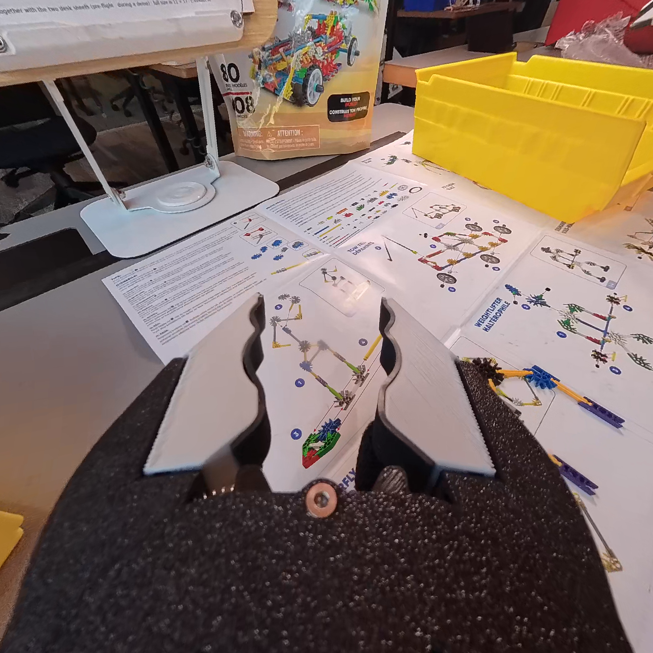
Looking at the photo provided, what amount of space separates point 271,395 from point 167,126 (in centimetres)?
352.3

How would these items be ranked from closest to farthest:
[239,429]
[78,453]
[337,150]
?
[239,429] → [78,453] → [337,150]

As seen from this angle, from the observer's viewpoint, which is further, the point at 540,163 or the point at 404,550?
the point at 540,163

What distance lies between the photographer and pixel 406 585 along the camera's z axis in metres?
0.042

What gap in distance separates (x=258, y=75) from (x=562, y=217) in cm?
43.8

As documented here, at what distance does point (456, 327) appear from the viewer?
22.6cm

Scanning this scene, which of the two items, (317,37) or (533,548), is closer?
(533,548)

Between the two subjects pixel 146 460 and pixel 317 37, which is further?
pixel 317 37

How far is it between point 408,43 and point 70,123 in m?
3.477

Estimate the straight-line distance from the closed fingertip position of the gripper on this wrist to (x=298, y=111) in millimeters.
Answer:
400

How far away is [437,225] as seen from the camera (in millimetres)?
319

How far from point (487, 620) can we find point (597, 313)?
0.287 m

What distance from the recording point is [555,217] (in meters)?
0.320

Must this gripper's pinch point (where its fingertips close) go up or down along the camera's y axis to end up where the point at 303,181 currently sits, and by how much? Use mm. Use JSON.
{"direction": "up", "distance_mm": 199}

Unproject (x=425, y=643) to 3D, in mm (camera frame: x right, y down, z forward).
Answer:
(13, 43, 37)

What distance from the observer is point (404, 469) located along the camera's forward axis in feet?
0.227

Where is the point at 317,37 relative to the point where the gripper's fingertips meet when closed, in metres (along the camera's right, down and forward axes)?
(-0.012, -0.364, 0.206)

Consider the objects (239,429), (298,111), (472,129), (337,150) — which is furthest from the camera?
(337,150)

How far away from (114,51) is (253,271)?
7.93 inches

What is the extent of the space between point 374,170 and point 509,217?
201 millimetres

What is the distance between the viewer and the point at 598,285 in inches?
9.93

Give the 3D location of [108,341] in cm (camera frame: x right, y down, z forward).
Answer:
(-18.0, 1.3, 22.6)

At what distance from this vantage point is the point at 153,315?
0.241 m

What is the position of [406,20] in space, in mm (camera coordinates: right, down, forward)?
(706, -2686, 2405)

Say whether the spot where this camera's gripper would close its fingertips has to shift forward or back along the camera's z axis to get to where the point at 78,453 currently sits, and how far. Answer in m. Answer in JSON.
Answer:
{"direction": "forward", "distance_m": 0.019}

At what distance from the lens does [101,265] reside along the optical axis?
290 mm

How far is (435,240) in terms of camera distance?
0.989 feet
